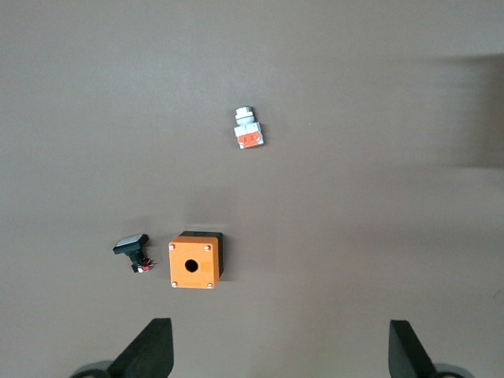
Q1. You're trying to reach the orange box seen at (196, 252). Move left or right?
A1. For the orange box seen at (196, 252), it's left.

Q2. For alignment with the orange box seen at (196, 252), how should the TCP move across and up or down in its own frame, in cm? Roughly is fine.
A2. Shift 16 cm to the left and 5 cm down.

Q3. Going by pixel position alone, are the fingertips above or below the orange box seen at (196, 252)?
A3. The fingertips appear below the orange box seen at (196, 252) in the image.

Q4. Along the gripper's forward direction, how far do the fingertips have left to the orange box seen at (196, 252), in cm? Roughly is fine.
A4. About 42 cm.

